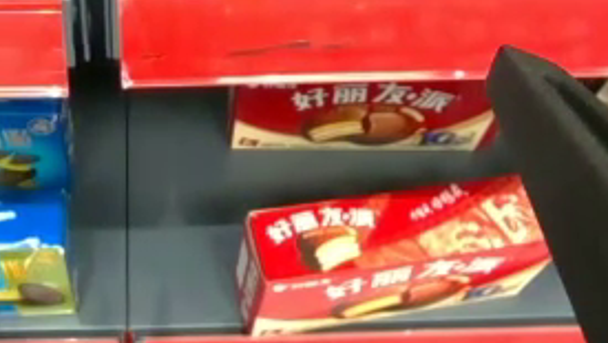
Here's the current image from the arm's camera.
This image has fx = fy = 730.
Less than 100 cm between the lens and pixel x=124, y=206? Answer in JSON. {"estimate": true}
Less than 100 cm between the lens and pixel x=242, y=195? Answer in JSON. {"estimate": true}
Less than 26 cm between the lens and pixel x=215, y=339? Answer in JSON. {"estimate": false}
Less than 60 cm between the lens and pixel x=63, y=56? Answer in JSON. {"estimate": true}
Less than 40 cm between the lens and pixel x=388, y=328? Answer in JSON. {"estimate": false}
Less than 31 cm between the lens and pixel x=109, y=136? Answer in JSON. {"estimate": false}
